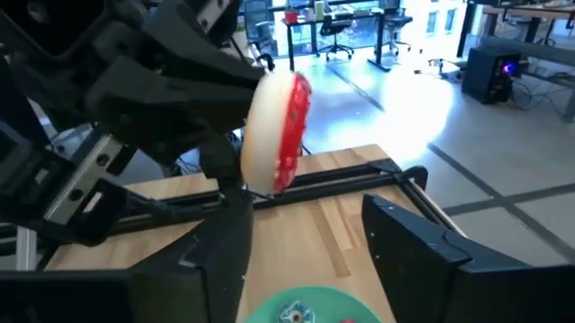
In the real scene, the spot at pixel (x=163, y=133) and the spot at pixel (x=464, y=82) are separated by 3.7 m, point to point.
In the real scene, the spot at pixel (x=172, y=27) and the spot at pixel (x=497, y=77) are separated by 3.5 m, point to point.
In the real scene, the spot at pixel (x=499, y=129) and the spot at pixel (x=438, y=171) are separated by 0.9 m, point to point.
